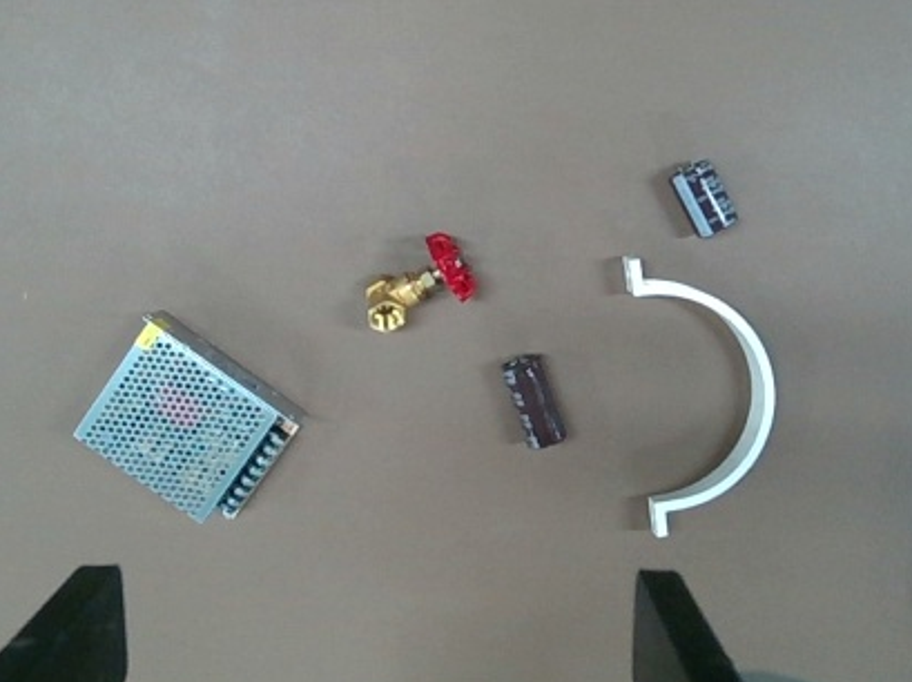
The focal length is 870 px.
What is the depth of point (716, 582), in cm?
63.7
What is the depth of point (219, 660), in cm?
65.2
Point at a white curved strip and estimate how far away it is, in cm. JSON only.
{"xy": [710, 486], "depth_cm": 60.2}
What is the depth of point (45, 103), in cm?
61.1
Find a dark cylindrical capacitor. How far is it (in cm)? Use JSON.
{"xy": [522, 371], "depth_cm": 60.1}
